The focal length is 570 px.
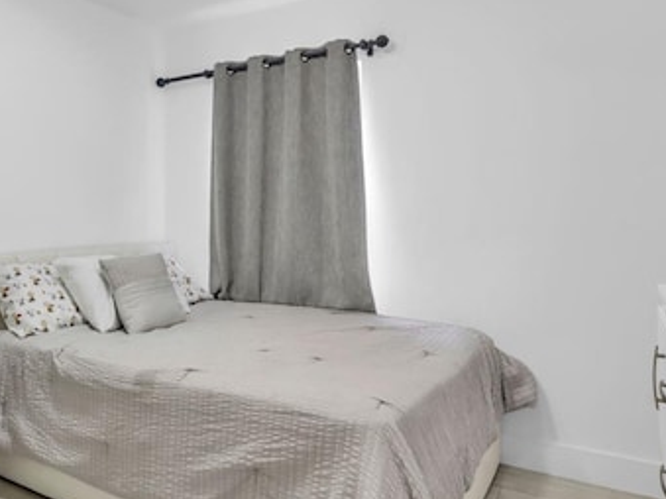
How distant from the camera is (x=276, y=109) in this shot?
3432mm

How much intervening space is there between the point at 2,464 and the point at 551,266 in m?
2.73

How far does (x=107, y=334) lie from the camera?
2489 mm

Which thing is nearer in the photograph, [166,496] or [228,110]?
[166,496]

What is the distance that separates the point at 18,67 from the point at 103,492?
219cm

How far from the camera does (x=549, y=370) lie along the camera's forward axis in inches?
116

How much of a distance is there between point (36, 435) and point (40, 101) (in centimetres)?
181

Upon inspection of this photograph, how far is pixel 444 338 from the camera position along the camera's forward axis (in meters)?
2.59

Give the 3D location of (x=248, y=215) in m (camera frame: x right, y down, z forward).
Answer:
(-0.54, -0.22, 3.47)

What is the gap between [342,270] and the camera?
3.24 m

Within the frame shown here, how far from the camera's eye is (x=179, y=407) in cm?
189

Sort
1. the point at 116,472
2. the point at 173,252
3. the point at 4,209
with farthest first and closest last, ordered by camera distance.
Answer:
the point at 173,252 > the point at 4,209 > the point at 116,472

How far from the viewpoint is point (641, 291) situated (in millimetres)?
2800

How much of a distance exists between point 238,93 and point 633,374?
2582mm

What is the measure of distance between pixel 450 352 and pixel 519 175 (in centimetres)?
106

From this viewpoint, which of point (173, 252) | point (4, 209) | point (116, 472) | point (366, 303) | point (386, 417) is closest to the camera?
point (386, 417)

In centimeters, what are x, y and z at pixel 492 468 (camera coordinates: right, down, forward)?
(69, 98, 275)

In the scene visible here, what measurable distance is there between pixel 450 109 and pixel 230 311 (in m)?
1.60

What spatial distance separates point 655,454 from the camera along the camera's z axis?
2802mm

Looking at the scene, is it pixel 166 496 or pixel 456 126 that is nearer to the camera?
pixel 166 496

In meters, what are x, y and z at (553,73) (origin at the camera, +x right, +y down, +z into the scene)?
(1.01, -0.84, 2.89)

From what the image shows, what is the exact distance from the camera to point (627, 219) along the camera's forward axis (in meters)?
2.80

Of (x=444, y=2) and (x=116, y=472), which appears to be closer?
(x=116, y=472)
